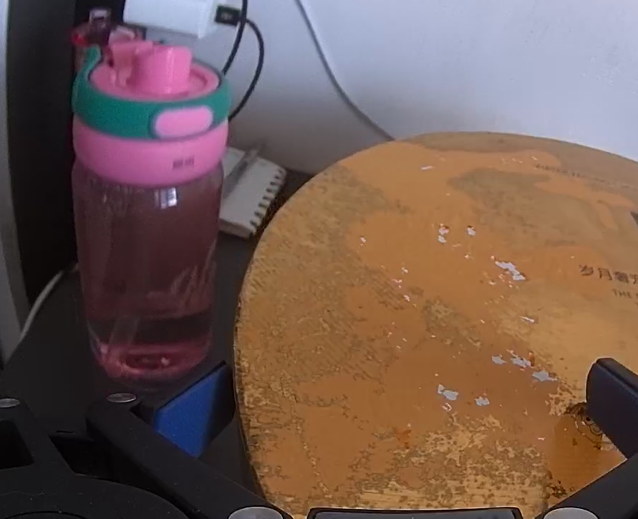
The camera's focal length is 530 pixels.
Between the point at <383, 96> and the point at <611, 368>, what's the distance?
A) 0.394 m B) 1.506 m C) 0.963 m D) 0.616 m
A)
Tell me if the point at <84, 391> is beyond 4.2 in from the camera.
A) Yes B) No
A)
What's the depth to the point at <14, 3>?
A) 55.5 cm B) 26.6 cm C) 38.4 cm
B)
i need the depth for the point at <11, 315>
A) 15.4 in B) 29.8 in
A)
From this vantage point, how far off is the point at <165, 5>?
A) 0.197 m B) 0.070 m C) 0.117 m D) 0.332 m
D)
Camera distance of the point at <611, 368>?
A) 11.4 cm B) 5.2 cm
A)
